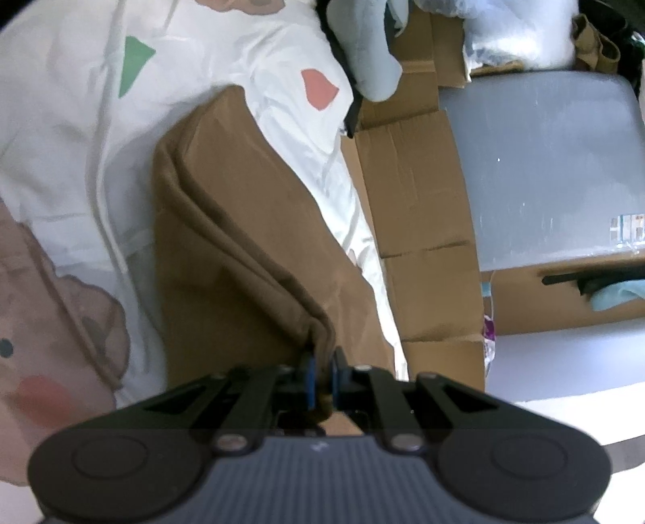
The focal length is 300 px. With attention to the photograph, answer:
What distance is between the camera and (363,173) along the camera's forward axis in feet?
2.040

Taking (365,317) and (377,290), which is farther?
(377,290)

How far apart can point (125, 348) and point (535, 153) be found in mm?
747

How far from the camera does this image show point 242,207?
0.248m

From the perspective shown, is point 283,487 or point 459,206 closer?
point 283,487

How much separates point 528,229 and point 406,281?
31.9 cm

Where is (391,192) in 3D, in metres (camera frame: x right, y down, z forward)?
(0.157, -0.200, 0.610)

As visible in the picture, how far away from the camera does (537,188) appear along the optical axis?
0.499 metres

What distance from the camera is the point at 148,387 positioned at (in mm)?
165

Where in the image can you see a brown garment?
[242,226]

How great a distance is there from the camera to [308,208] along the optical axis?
0.339 metres

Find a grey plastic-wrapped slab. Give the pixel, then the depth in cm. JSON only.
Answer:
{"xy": [536, 161], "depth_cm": 47.9}

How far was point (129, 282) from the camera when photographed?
165mm

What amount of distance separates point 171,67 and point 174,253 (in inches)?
6.71

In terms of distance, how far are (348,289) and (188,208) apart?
0.957 feet

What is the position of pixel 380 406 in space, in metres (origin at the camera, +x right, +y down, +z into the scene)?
(0.016, 0.032, 0.073)

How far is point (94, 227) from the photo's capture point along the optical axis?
0.470ft

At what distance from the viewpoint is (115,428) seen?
55 millimetres

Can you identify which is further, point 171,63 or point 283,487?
point 171,63
